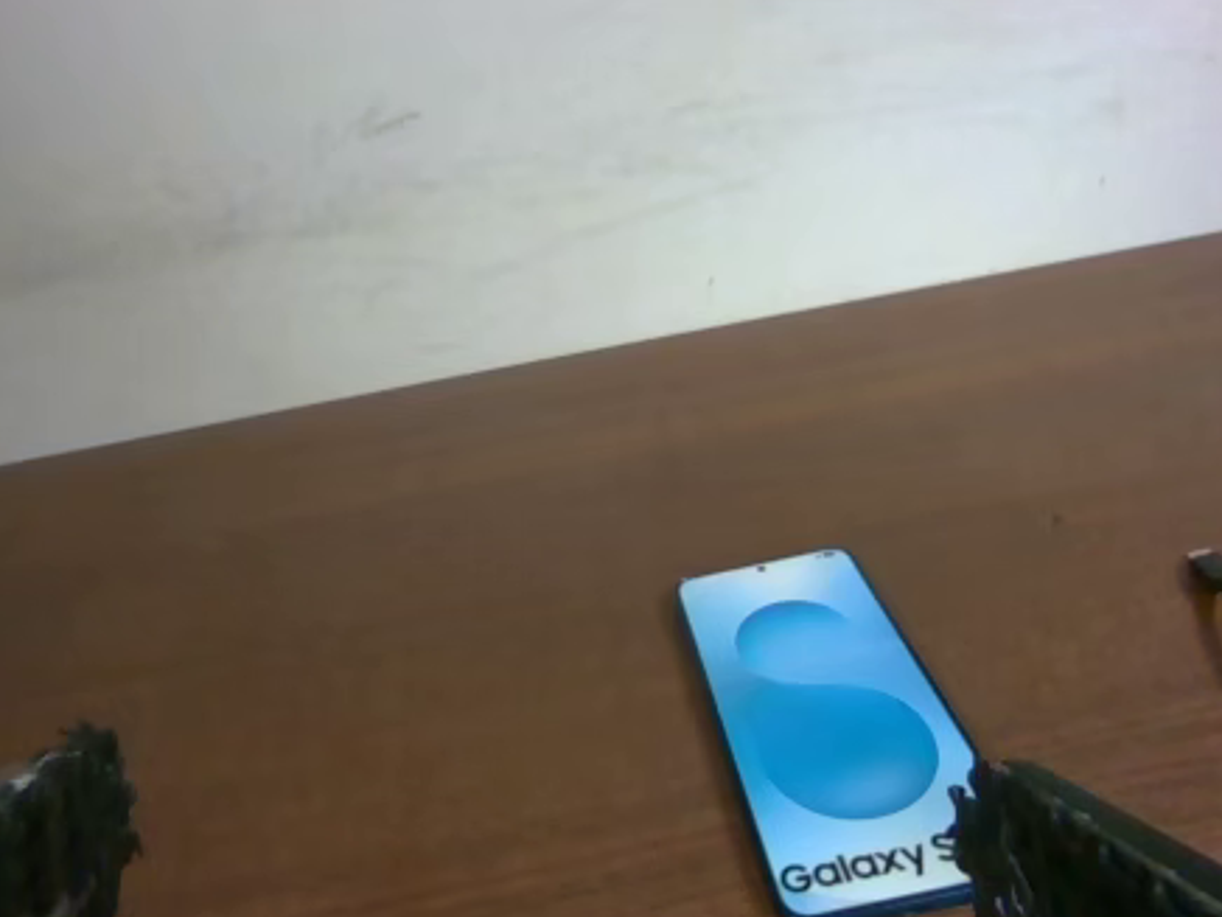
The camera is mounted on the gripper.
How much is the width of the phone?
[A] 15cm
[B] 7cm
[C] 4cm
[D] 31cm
B
